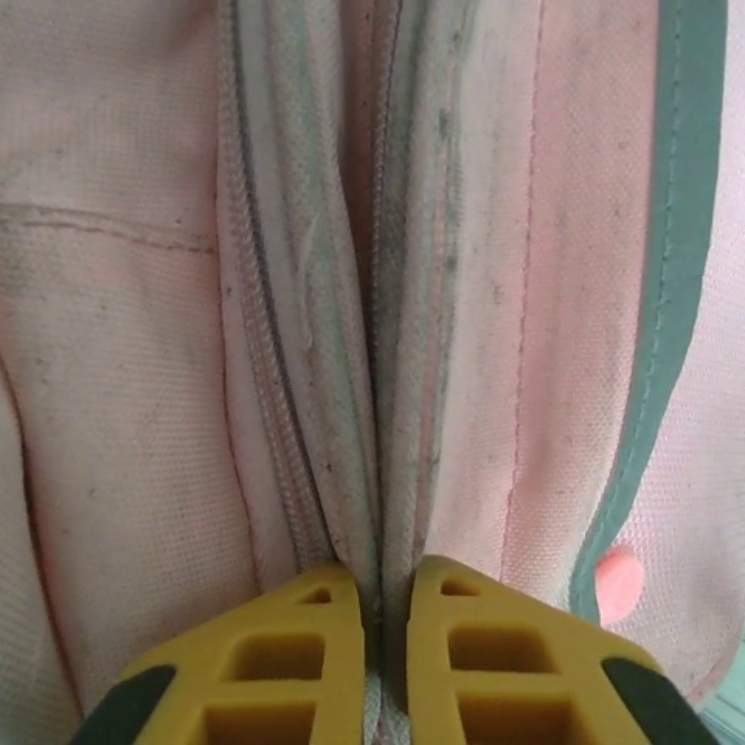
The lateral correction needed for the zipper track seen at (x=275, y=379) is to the left.
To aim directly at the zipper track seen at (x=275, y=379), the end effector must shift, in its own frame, up.
